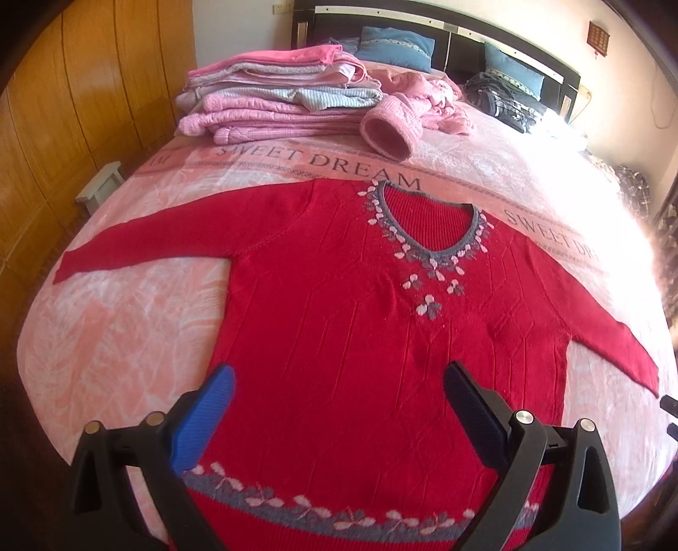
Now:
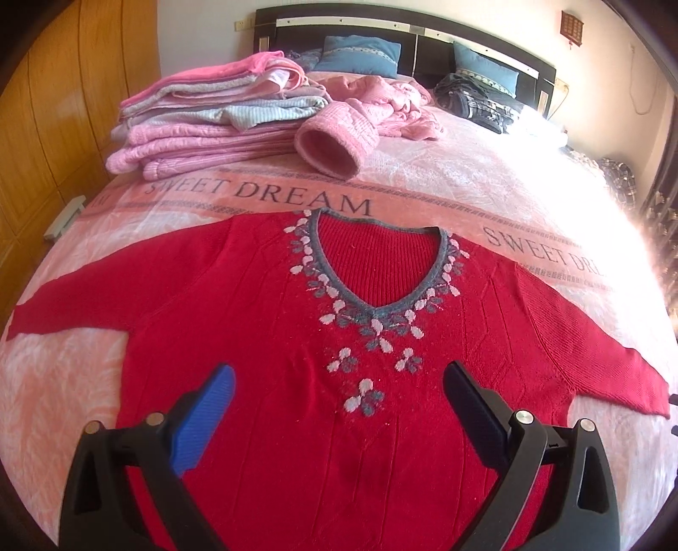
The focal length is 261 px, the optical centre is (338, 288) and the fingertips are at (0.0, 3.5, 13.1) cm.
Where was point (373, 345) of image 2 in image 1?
[431, 274]
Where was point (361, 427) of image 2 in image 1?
[428, 326]
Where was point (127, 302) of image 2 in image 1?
[224, 236]
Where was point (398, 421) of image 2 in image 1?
[451, 325]
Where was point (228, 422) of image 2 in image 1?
[331, 321]
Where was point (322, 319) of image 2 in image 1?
[396, 255]
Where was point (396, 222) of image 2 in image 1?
[440, 197]
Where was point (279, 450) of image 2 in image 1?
[372, 339]
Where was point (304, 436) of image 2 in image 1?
[390, 330]
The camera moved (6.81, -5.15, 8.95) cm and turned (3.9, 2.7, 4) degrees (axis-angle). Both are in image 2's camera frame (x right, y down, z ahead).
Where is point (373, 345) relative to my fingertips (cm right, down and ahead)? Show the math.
Same point in image 1: (431, 274)
Lens distortion: small
Corrected for the turn = (431, 274) rotated by (-3.9, -2.7, -4) degrees = (417, 286)
Disparity in y = 286 - 345 = -59 px
Pixels from centre = 286 - 288 = -2 px
Depth = (focal length * move down - pixels from centre * move ahead) / disparity = (261 * (-5.15) - (-2) * 8.95) / (-59) = (-1344.15 - (-17.9)) / (-59) = -1326.25 / (-59) = 22.5 cm
Right of the camera = (x - centre x) * depth / focal length = (373 - 338) * 22.5 / 261 = 3.0 cm
Down from the camera = (y - centre y) * depth / focal length = (345 - 288) * 22.5 / 261 = 4.9 cm
From the fingertips = (right, down, depth) - fingertips = (3.0, 4.9, 22.5) - (0.0, 3.5, 13.1) = (3.0, 1.4, 9.4) cm
Is that point where the fingertips would close? no
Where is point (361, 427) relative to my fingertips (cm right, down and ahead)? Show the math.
Same point in image 1: (428, 326)
Lens distortion: too large to triangulate
Depth: about 17.4 cm
Right of the camera: about 1.7 cm
Down from the camera: about 10.2 cm
From the fingertips = (right, down, depth) - fingertips = (1.7, 10.2, 17.4) - (0.0, 3.5, 13.1) = (1.7, 6.7, 4.3) cm
Is that point where the fingertips would close? no
